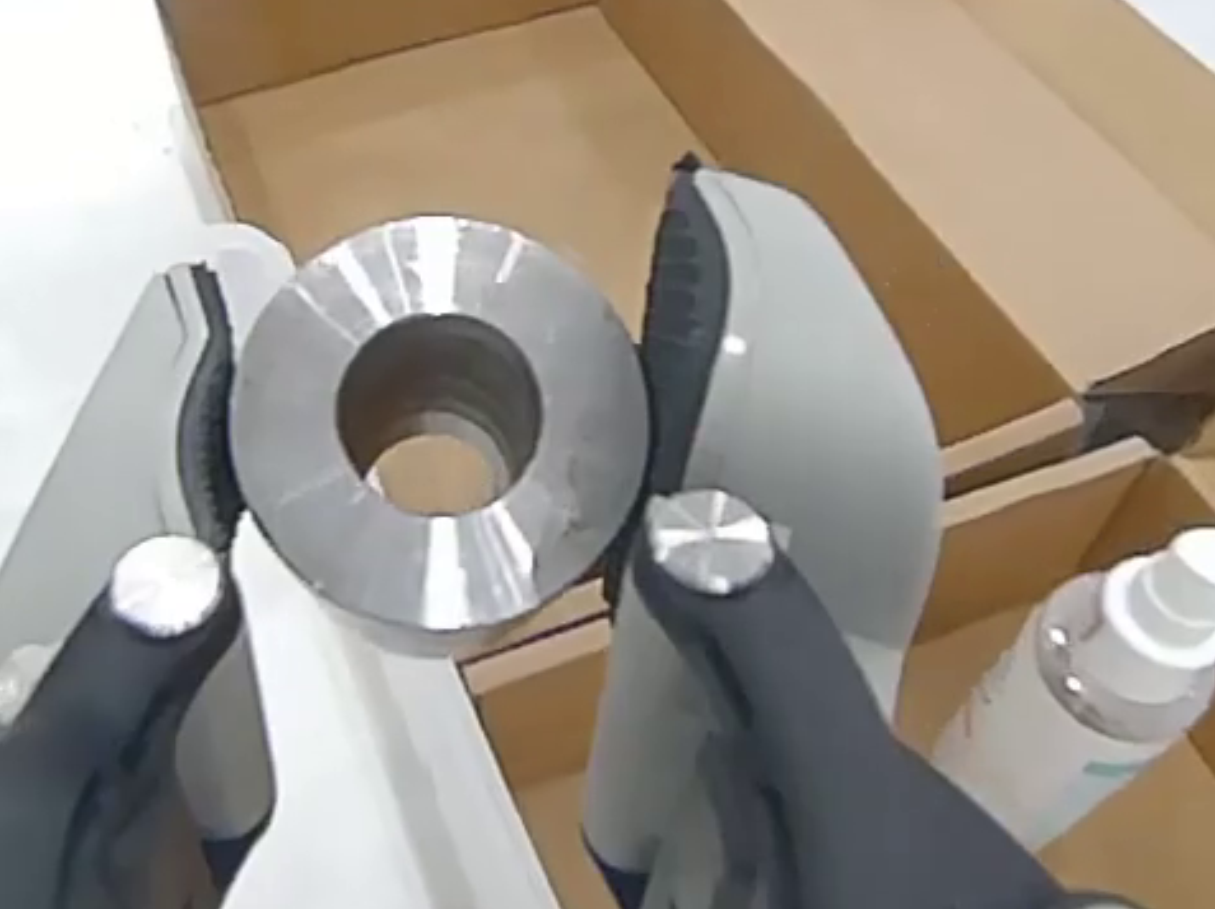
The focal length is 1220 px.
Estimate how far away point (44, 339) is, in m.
0.409
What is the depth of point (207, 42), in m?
0.523
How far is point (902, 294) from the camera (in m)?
0.421
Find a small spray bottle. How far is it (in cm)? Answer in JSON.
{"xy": [1116, 663], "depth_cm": 25.5}
